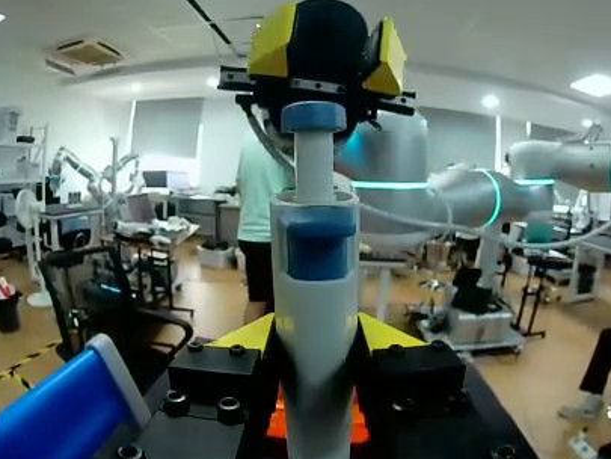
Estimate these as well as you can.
camera to the surface at <227, 106> distance pls
Give it in m. 5.26 m
camera to the surface at <112, 174> distance pls
Give it in m. 2.61 m
camera to the surface at <405, 313> distance pls
Give it in m. 2.81 m
camera to the surface at <116, 23> distance pls
Give it in m. 2.26 m
